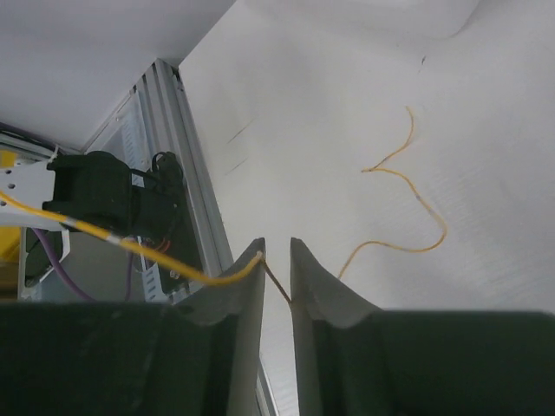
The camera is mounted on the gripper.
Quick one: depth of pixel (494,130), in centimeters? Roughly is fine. Pixel (494,130) sits about 25 cm away.
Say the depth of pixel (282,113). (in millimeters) The camera is 380 mm from pixel (282,113).
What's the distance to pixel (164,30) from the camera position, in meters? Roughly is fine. Roughly 0.55 m from the viewpoint.
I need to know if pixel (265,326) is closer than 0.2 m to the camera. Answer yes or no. No
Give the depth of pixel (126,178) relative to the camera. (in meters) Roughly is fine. 0.37 m.
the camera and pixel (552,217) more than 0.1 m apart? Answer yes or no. Yes
